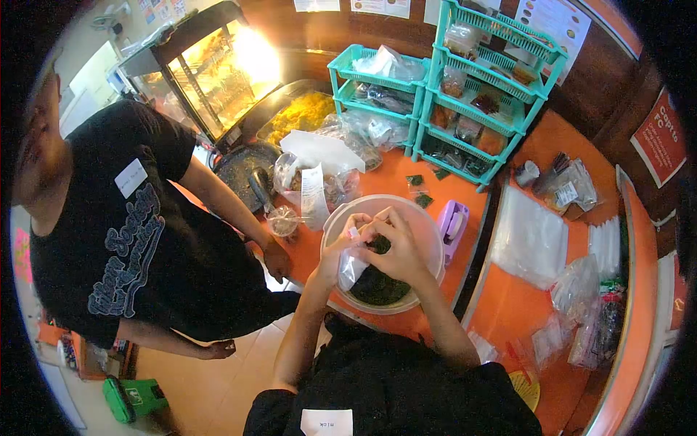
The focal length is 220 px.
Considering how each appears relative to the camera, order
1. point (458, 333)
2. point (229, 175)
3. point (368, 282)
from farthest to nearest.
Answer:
point (229, 175), point (368, 282), point (458, 333)

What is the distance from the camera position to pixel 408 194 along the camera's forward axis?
0.74m

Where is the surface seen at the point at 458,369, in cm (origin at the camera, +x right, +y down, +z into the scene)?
(20.9, 28.4, 33.9)

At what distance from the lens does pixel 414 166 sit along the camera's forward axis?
791 millimetres

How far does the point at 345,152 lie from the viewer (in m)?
0.60

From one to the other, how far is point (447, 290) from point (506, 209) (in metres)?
0.31

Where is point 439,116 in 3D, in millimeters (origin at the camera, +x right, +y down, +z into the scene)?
(307, -383, 674)

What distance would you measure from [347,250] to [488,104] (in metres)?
0.63

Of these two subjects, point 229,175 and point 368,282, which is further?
point 229,175

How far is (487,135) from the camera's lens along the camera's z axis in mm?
577

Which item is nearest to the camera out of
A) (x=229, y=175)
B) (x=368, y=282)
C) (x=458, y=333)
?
(x=458, y=333)

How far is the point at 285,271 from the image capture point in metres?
0.63

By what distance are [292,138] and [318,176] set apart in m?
0.15

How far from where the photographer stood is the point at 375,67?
574mm

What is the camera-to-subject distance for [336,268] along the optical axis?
0.38 meters

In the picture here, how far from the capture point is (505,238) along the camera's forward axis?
0.53 m

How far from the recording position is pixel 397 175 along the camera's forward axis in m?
0.77

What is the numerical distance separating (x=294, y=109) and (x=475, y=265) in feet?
3.11

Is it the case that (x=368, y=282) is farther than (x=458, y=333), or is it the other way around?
(x=368, y=282)

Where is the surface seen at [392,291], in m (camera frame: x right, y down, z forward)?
(0.108, 0.181, 0.589)

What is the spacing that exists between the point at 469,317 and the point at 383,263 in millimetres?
361

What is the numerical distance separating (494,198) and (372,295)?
1.887 ft
